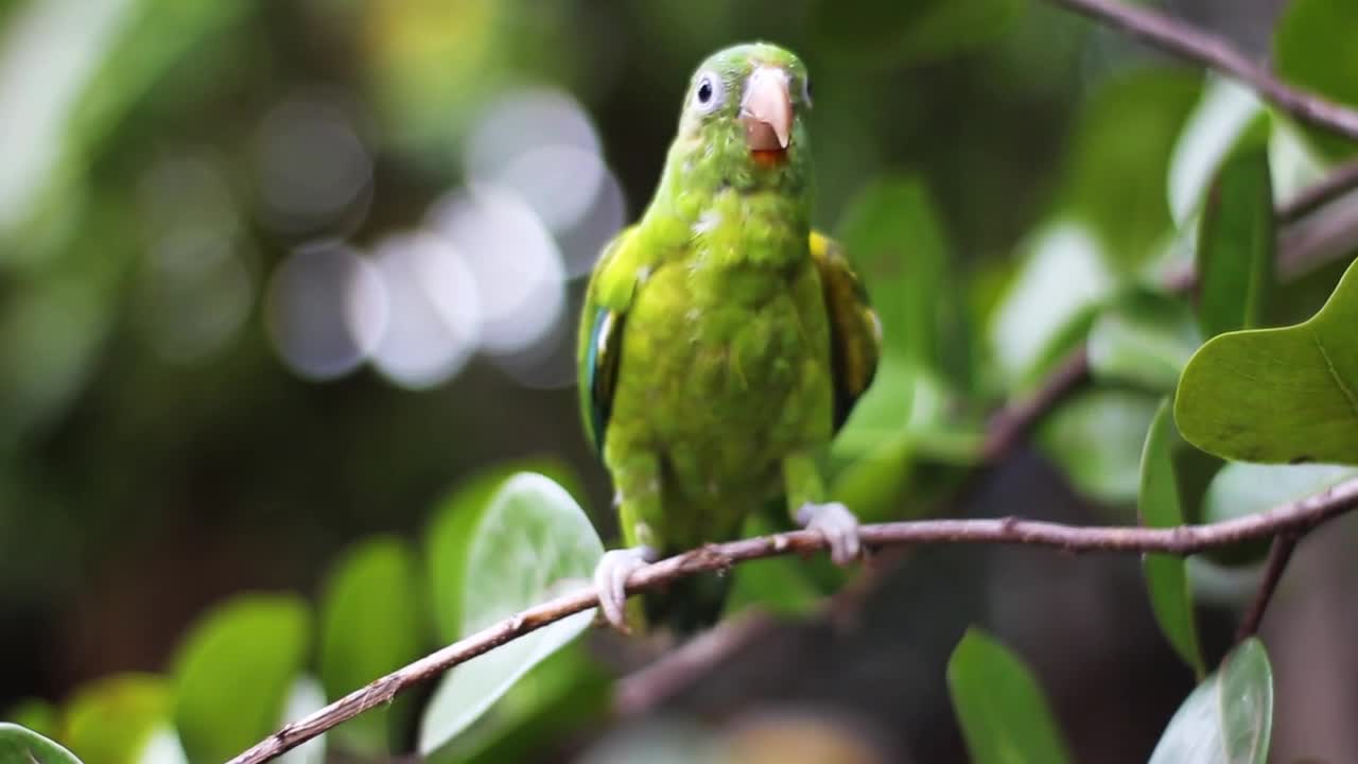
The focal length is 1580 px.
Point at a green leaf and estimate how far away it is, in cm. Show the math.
Position in the image: (1168, 516)
Edge pixels: (1160, 404), (1198, 676)
Size in the image = √((1198 − 1160)² + (676 − 404)²) = 275 px
Physical size ≈ 7.0 cm
Depth = focal length × physical size ÷ size in the image = 1580 × 7.0 ÷ 275 = 40.2 cm
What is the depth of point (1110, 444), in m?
0.55
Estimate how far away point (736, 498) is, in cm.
50.1
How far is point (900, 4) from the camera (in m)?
0.53
